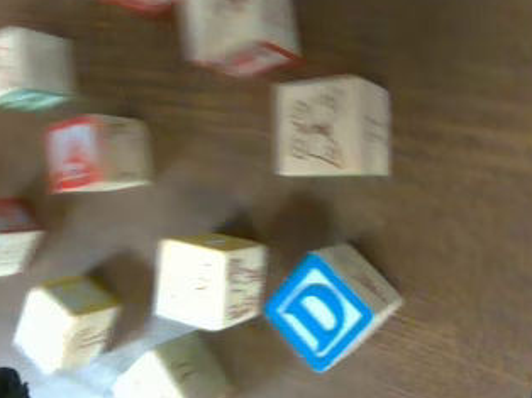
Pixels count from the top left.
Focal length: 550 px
Give your best guess for how wide the blue-edged block at (322, 317) is. (Unit: centimetres) A rough figure will do. Number only. Answer: 4
